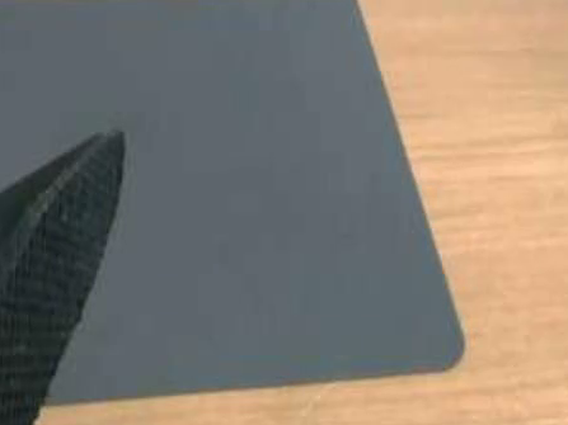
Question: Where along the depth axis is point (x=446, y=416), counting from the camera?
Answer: about 10.2 inches

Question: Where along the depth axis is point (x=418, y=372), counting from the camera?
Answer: about 10.8 inches

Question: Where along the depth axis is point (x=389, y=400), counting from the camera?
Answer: about 10.5 inches

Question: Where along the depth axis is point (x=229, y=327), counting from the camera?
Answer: about 11.6 inches

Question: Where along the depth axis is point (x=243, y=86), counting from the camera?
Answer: about 17.9 inches

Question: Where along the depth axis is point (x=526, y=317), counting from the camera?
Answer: about 11.5 inches

